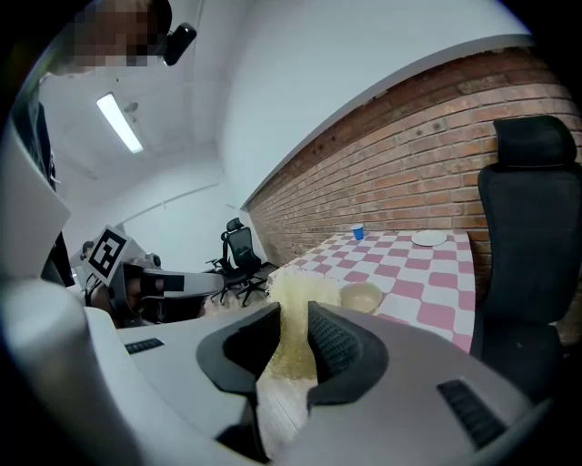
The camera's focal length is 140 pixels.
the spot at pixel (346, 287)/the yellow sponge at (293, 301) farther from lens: the spot at pixel (346, 287)
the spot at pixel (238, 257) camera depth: 2.19 meters
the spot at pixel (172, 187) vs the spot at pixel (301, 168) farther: the spot at pixel (172, 187)
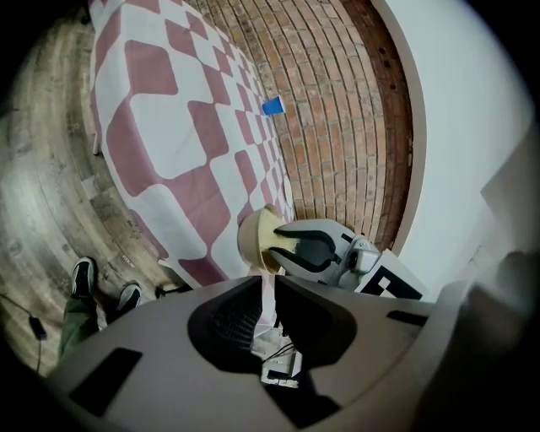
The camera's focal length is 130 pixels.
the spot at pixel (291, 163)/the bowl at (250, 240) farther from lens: the spot at pixel (291, 163)
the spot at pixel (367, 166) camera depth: 0.56 meters
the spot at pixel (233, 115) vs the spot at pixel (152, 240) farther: the spot at pixel (233, 115)
